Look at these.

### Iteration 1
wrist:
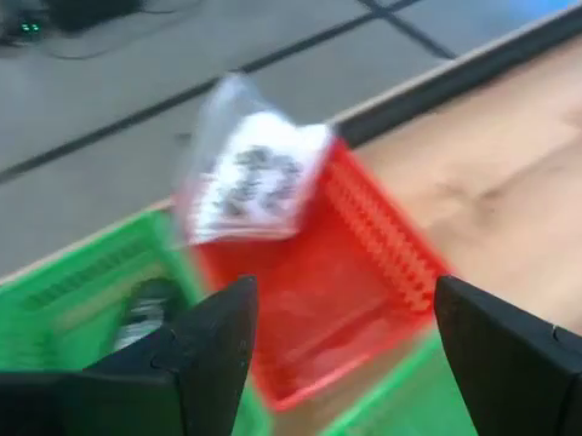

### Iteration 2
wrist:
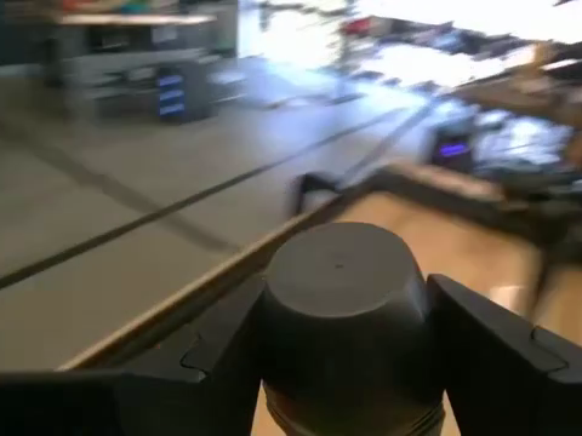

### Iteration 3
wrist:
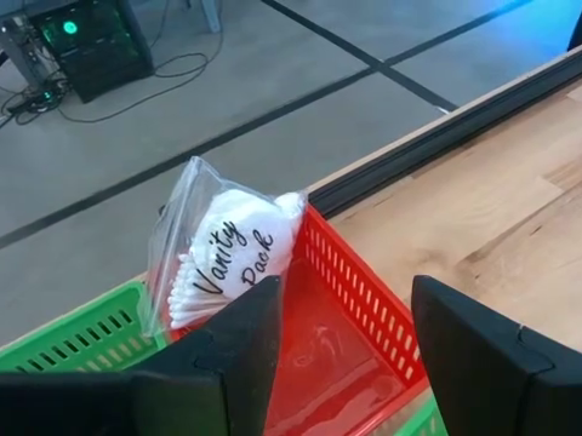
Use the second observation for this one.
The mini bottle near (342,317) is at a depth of 3.0 in.
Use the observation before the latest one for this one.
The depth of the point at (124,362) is 13.7 in.
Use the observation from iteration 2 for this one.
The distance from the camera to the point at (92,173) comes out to 103.5 in.
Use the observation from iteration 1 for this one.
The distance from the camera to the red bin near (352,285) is 10.2 in.
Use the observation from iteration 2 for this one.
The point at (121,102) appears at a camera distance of 149.6 in.
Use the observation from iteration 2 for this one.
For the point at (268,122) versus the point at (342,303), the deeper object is the point at (268,122).
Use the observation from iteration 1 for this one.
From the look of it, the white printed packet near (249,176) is 8.6 in from the camera.
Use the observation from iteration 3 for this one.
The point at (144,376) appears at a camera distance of 1.4 in.
